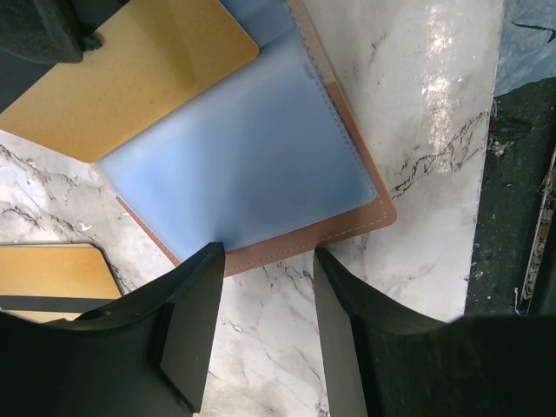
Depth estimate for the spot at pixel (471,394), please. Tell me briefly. Close to 3.3 cm.
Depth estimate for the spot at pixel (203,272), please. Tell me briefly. Close to 11.4 cm.
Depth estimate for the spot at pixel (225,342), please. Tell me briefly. Close to 19.6 cm.
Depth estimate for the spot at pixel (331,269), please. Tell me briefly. Close to 11.1 cm.
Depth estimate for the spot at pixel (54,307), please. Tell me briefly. Close to 19.7 cm.
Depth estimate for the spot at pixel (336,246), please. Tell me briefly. Close to 14.8 cm.
